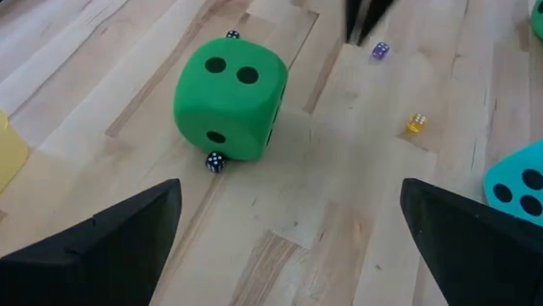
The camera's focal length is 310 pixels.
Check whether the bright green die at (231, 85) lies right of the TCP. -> Nope.
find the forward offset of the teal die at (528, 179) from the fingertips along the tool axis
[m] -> 0.121 metres.
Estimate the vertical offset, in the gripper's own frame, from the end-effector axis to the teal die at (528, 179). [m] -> 0.060 metres down.
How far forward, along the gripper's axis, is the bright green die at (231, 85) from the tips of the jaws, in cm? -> 13.7 centimetres.
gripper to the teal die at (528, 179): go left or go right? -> Right.
